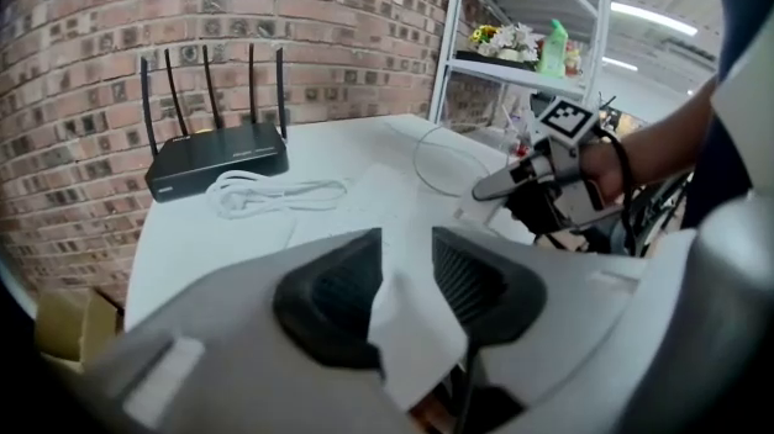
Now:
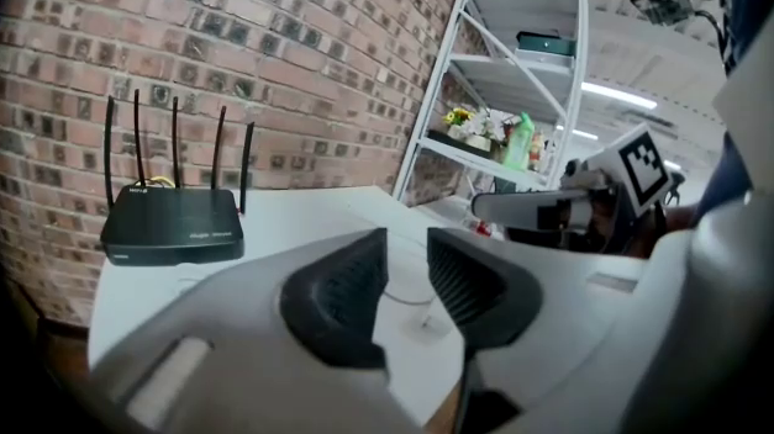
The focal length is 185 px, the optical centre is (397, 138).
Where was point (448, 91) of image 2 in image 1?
[471, 12]
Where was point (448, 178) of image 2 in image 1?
[483, 107]
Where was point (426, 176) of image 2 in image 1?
[460, 105]
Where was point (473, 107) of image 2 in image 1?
[500, 26]
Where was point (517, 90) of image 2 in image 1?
[544, 1]
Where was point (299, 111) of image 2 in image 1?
[323, 42]
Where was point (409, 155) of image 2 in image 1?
[439, 80]
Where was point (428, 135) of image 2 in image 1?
[457, 55]
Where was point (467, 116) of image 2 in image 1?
[494, 31]
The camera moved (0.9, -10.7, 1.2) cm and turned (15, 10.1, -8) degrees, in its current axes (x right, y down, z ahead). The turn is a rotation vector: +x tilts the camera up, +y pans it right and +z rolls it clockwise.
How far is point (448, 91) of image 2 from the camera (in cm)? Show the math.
In image 1: (471, 12)
Lens distortion: too large to triangulate
Depth by eye ~ 101.4 cm
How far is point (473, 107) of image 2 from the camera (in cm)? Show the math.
In image 1: (500, 26)
Lens distortion: too large to triangulate
Depth by eye ~ 135.0 cm
